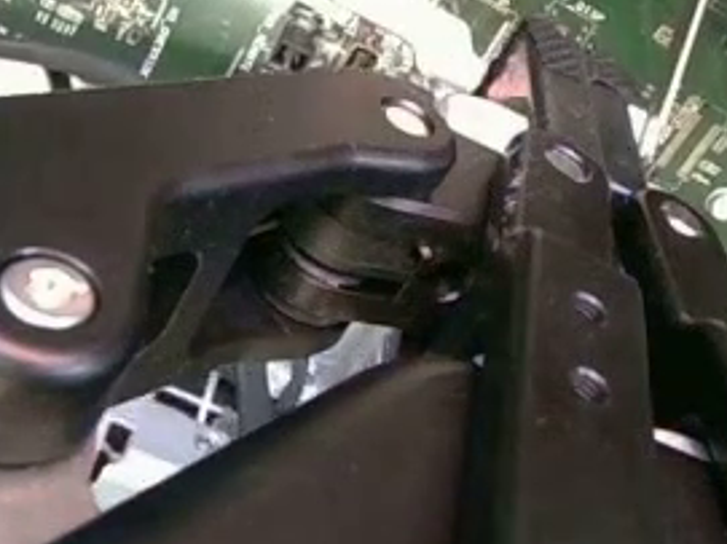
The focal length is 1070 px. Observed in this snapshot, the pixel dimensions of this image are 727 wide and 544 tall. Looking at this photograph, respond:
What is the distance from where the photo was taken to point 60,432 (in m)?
0.072

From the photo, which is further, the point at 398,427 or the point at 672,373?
the point at 672,373

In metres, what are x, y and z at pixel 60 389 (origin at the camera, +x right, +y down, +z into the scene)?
(-0.018, 0.007, 0.069)

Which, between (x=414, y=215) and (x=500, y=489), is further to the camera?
(x=414, y=215)

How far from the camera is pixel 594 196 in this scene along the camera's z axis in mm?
120

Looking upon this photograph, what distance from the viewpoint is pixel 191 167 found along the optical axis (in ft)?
0.295

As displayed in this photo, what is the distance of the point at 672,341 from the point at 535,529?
0.147 feet

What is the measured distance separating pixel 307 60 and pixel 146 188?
0.467 feet

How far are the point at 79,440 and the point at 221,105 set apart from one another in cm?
3.8

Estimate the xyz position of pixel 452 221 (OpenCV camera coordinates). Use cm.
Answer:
(1.0, -0.6, 11.4)

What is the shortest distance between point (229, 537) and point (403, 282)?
0.170 ft

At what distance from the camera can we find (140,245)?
0.261 feet

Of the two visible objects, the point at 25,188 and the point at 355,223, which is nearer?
the point at 25,188

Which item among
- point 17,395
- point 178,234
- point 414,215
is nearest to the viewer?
point 17,395

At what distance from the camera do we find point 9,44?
8.57 inches

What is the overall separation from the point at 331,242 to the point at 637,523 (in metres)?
0.048

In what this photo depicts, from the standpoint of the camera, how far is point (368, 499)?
2.86 inches

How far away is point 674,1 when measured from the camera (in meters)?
0.209

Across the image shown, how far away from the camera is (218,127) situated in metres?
0.097

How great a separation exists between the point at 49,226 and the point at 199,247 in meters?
0.020

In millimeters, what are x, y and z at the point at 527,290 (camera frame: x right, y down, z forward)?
(14, 2, 90)

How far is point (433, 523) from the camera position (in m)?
0.073

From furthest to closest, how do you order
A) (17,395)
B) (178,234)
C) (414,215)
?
(414,215) > (178,234) > (17,395)
